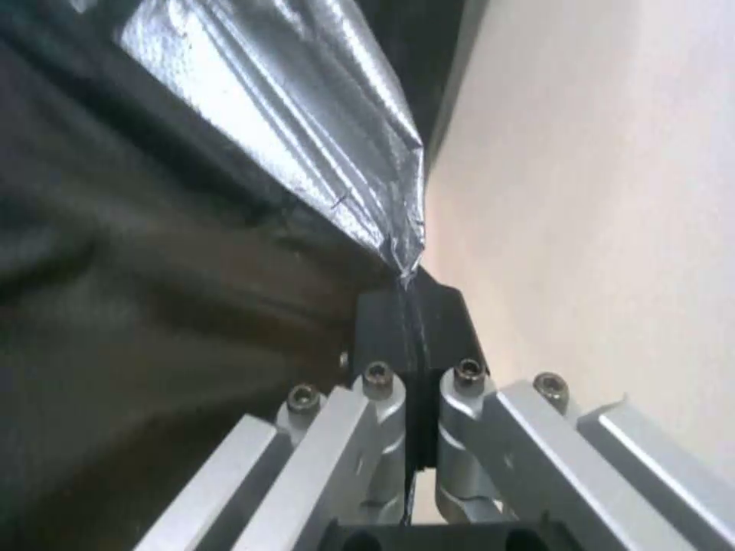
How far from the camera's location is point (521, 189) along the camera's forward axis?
34.1 centimetres

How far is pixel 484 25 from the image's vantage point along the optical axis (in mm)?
325

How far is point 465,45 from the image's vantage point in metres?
0.335

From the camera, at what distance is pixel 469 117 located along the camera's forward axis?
348 mm

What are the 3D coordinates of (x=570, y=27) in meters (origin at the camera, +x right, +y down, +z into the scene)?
(0.159, -0.150, 0.293)

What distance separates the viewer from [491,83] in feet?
1.087

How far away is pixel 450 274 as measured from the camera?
401 millimetres

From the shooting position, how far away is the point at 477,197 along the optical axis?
363 millimetres

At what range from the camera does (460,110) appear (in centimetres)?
35.0

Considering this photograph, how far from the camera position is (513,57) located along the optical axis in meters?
0.317
